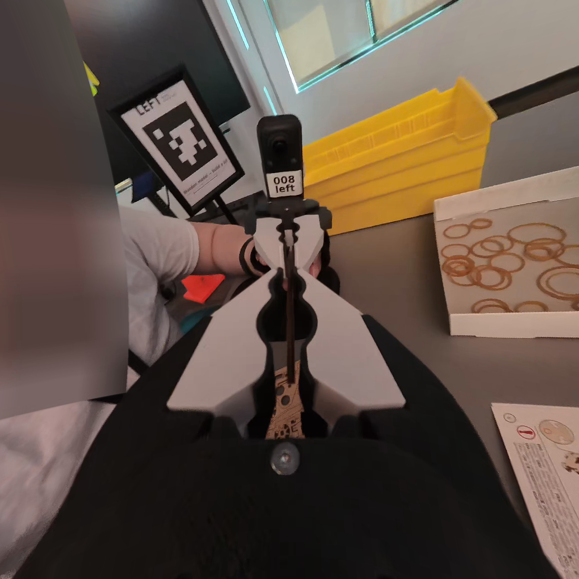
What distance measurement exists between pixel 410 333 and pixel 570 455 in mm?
123

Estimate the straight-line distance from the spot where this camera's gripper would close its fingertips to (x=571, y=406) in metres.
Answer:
0.212

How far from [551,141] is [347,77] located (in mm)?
2457

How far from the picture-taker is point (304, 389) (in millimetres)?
76

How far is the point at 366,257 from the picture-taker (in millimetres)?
350

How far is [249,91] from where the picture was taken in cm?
219.8

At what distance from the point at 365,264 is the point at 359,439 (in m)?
0.309

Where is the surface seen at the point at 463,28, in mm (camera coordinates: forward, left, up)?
(1813, -1295, 1945)

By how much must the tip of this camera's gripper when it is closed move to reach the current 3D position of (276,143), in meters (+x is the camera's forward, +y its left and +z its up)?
(0.091, 0.012, 0.134)

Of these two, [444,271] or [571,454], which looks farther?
[444,271]

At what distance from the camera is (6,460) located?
21.0cm

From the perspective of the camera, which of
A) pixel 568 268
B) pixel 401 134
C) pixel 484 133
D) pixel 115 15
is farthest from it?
pixel 115 15

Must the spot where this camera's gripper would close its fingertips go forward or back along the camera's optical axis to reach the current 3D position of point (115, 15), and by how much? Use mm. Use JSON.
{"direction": "forward", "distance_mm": 808}

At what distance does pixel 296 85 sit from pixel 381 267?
2760 mm

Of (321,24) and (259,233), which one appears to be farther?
(321,24)

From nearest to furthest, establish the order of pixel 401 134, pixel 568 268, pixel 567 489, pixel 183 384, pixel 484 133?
pixel 183 384 < pixel 567 489 < pixel 568 268 < pixel 484 133 < pixel 401 134

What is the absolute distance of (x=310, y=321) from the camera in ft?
0.314

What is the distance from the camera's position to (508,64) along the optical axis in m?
1.884

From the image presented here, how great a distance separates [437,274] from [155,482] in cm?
30.9

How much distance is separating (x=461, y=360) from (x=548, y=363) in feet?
0.177

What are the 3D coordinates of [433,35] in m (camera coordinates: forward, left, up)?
(1.869, -1.108, 1.954)

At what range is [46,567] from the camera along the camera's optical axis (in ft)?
0.133

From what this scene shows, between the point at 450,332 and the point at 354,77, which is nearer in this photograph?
the point at 450,332

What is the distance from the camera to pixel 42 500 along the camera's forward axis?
0.222m

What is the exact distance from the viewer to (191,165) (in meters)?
0.743

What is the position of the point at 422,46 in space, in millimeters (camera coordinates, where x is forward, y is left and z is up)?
(1918, -1046, 1920)

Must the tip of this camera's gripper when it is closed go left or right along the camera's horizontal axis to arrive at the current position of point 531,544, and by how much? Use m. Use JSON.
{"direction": "right", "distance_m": 0.044}
